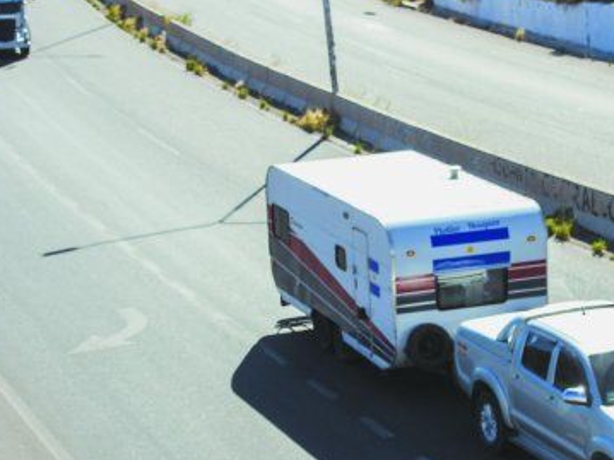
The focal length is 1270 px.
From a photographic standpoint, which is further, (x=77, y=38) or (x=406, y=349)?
(x=77, y=38)

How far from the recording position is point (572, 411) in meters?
12.6

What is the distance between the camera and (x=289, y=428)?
15262 millimetres

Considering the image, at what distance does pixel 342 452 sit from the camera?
1450 centimetres

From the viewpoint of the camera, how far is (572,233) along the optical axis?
873 inches

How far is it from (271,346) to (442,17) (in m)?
31.7

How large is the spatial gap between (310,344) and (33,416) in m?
4.11

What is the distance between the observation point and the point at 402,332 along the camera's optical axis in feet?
50.7

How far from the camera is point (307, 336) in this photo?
1853 centimetres

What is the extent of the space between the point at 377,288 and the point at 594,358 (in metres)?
3.64

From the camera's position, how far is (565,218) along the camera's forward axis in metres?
22.5

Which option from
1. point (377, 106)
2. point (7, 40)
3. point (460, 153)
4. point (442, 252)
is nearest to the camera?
point (442, 252)

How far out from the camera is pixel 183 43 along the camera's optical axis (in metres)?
41.3

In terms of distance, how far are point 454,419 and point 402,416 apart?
0.64 meters

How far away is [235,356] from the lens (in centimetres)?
1774

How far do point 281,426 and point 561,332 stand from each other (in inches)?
152

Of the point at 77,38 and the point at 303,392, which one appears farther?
the point at 77,38

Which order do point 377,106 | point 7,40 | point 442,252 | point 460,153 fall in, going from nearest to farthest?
point 442,252 < point 460,153 < point 377,106 < point 7,40

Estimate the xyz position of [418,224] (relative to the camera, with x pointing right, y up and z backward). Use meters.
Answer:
(1.34, 0.06, -15.29)

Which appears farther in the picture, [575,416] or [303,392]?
[303,392]

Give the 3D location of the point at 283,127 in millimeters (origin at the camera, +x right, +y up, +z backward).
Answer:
(-582, 2537, -31684)

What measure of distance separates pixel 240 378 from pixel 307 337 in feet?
6.01

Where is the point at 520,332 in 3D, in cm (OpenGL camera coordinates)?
(235, -113, -1388)
